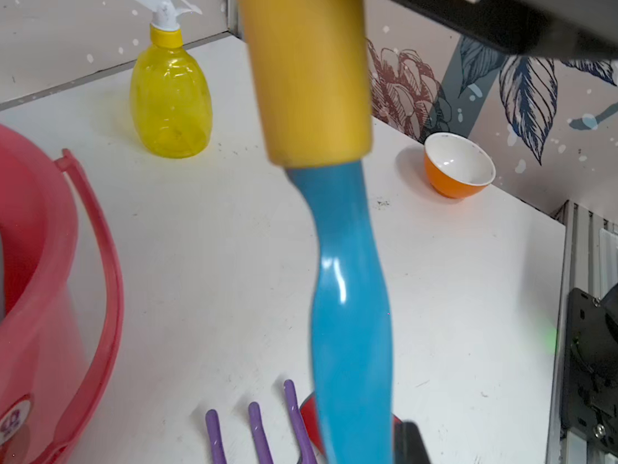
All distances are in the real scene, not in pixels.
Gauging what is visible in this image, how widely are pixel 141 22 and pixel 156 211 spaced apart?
39.1cm

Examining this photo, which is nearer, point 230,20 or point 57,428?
point 57,428

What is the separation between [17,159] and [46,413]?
0.128m

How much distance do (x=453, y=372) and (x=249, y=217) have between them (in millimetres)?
287

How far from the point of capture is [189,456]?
1.026ft

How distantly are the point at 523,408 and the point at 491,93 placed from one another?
0.479m

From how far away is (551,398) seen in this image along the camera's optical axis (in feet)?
1.207

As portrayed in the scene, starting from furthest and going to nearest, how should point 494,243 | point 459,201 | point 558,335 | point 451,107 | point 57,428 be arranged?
point 451,107 → point 459,201 → point 494,243 → point 558,335 → point 57,428

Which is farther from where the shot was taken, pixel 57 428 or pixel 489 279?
pixel 489 279

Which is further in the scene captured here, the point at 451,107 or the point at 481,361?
the point at 451,107

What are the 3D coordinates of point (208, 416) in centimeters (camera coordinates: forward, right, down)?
(32.0, -7.4, 13.6)

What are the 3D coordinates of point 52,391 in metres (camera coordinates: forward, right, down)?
(0.237, -0.133, 0.080)

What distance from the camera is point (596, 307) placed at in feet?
1.464

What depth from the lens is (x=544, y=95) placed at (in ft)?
1.807

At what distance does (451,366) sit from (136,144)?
18.13 inches

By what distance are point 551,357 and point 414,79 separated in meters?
0.501

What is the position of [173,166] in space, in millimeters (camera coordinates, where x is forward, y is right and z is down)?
(511, -161, -77)

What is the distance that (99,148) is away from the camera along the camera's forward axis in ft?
1.682

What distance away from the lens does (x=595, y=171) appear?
1.846ft

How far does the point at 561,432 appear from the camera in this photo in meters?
0.347

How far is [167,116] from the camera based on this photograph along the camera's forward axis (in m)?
0.479

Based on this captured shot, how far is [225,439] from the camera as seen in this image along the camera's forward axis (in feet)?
1.054

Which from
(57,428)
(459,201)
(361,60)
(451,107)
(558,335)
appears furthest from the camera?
(451,107)
